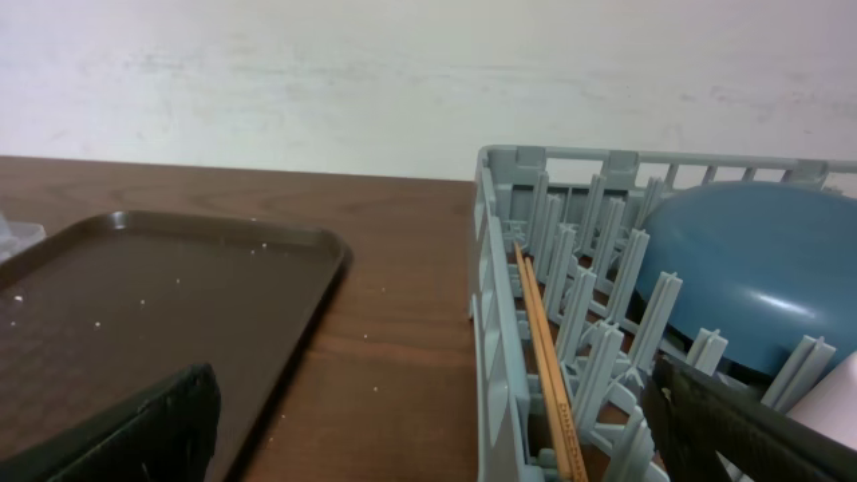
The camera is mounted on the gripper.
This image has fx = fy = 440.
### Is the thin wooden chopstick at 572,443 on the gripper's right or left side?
right

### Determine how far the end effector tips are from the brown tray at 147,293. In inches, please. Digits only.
14.8

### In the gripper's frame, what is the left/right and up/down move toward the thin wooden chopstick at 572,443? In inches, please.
3.3 right / 5.4 down

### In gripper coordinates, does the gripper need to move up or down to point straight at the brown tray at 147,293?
down

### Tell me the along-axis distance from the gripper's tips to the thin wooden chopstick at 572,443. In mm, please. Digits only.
103

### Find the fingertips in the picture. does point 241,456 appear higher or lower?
lower

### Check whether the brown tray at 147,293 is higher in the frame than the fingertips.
yes

